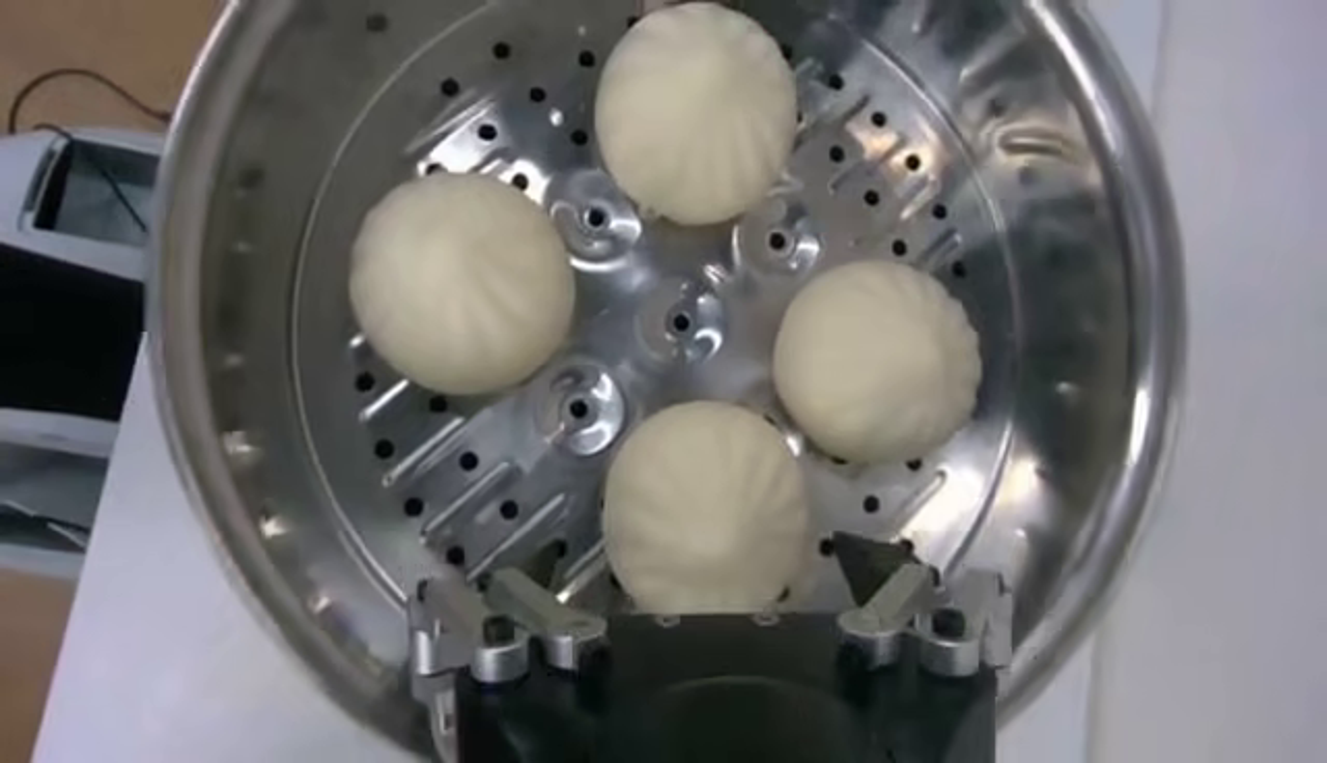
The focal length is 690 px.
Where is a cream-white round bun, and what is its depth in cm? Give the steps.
Location: (697, 88)
Endpoints: (596, 112), (795, 112)
Size in pixels = 795 - 596 = 199 px
Real size ≈ 6.8 cm
Distance from the camera = focal length · real size / size in pixels = 690 · 6.8 / 199 = 23.6 cm
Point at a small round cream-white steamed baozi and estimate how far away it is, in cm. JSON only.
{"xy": [701, 492], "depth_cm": 21.1}
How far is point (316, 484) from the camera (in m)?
0.228
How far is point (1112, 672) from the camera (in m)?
0.423
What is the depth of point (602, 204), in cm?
26.3
